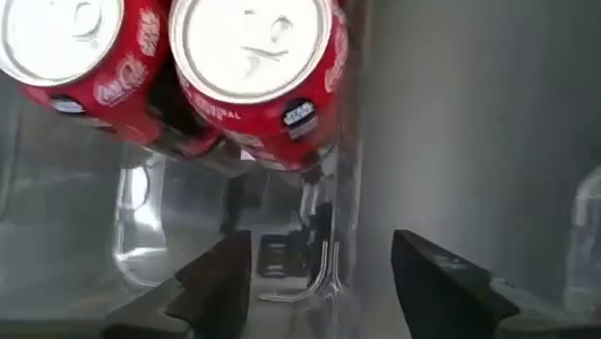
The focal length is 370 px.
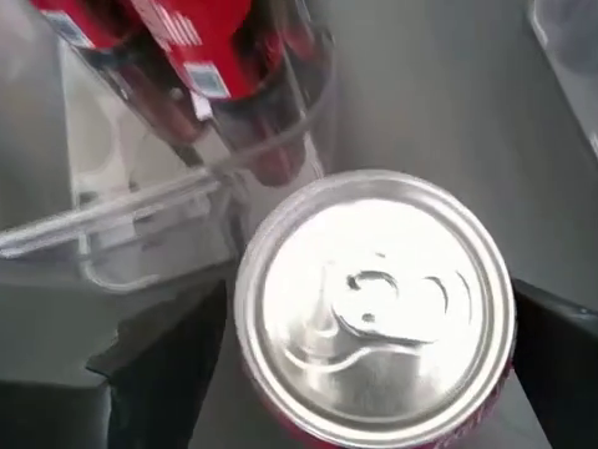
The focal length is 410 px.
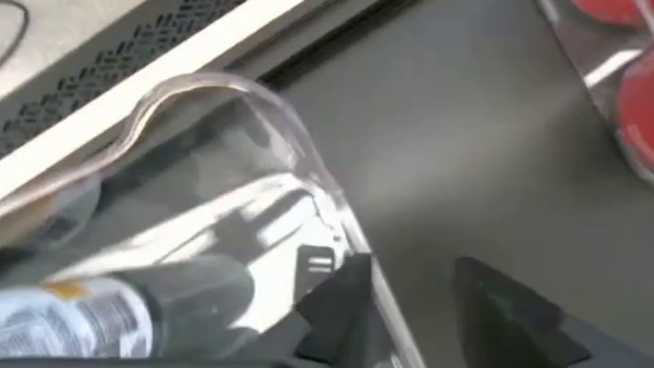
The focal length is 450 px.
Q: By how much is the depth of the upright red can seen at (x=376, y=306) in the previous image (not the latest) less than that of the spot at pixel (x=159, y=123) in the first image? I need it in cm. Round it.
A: 7
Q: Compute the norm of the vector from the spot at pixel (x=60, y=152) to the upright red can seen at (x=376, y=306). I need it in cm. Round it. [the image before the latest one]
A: 26
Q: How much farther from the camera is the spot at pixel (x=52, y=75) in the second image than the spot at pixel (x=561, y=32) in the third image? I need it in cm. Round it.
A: 8
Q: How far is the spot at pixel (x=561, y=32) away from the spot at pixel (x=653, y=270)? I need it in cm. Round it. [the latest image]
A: 12
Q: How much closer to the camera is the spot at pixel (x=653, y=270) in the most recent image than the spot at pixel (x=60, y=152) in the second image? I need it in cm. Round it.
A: 7
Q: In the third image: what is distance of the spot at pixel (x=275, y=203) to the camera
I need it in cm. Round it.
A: 23
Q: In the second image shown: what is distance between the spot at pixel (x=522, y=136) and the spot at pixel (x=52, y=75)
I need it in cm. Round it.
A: 31
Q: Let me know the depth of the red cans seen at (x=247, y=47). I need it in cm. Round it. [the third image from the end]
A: 12
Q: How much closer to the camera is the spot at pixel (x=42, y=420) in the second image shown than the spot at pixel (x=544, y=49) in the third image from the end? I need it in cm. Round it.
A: 20
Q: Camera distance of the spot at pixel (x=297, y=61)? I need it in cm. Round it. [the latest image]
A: 23
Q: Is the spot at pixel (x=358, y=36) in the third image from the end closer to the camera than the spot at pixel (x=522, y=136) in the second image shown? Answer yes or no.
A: no
